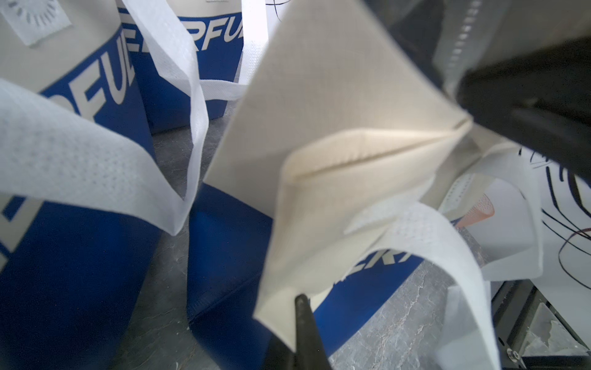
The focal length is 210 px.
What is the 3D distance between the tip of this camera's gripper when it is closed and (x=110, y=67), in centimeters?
15.7

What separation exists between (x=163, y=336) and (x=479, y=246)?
0.58 metres

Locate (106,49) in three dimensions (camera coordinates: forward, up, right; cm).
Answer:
(11.4, 7.1, -10.3)

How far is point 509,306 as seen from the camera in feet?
1.24

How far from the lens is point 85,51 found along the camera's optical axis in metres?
0.10

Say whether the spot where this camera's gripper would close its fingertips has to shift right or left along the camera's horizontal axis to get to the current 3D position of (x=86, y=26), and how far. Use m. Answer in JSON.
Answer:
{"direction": "left", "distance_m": 0.101}

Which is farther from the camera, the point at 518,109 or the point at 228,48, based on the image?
the point at 228,48

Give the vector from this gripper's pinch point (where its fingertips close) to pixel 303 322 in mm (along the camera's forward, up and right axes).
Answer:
(-22, 5, 4)

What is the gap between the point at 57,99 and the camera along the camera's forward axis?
3.53 inches

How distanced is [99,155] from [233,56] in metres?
0.24

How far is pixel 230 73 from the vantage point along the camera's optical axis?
0.27 meters

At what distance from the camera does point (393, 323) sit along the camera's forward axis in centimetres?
28.5

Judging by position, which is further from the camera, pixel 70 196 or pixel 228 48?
pixel 228 48

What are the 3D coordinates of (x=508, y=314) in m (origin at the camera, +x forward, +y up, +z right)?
(0.365, -0.212, 0.381)

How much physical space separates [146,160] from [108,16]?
10.2 centimetres

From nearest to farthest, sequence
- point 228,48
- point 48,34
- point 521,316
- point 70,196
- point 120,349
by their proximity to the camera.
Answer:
point 70,196
point 48,34
point 120,349
point 228,48
point 521,316

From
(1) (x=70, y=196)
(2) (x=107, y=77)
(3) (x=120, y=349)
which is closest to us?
(1) (x=70, y=196)

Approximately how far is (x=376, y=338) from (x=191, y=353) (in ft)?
0.72

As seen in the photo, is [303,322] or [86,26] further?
[86,26]

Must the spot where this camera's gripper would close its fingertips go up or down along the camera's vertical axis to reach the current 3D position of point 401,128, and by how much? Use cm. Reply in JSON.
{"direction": "up", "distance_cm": 6.4}

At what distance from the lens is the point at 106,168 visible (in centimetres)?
6.3

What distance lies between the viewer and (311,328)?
71 millimetres

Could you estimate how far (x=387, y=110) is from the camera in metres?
0.05

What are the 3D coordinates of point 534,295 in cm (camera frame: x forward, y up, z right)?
(41.9, -20.7, 49.1)

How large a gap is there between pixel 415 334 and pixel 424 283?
0.266ft

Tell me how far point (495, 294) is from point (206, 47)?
59.7cm

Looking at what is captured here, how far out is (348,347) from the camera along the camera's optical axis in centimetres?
24.8
